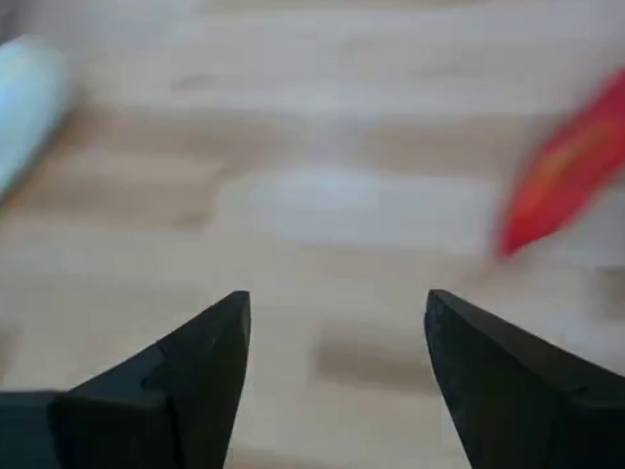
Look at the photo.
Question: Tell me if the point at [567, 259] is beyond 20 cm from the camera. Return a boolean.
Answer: true

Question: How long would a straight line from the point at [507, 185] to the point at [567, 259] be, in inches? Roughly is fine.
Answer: 2 in

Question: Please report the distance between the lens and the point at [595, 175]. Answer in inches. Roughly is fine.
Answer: 9 in

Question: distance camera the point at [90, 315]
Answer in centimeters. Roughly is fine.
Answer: 30 cm

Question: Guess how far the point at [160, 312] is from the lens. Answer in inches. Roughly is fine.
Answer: 11 in

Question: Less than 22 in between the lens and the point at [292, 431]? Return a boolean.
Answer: true

